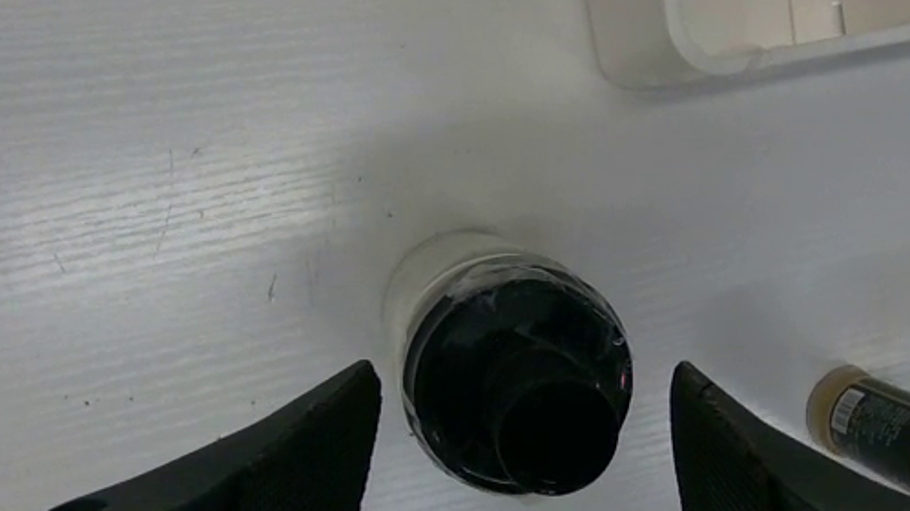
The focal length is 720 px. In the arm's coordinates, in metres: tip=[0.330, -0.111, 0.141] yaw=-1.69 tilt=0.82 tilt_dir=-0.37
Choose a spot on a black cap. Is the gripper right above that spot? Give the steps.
Black cap: at (513, 375)
Going straight down, the gripper lands at: (514, 366)
Gap right in the image ≈ -0.001 m
Gap up in the image ≈ -0.002 m
Image right, in the arm's axes = (cos(yaw), sin(yaw)) = (cos(-1.69), sin(-1.69)) = (-0.119, -0.993)
Image up, in the arm's axes = (-sin(yaw), cos(yaw)) = (0.993, -0.119)
Move = gap right × image right + gap up × image up = -0.001 × (-0.119, -0.993) + (-0.002) × (0.993, -0.119) = (-0.002, 0.001) m
Target = tip + move = (0.330, -0.111) + (-0.002, 0.001) = (0.328, -0.110) m
Length of the move = √((-0.002)² + 0.001²) = 0.002 m
Lined up (within 0.02 m)? 0.002 < 0.02, so yes
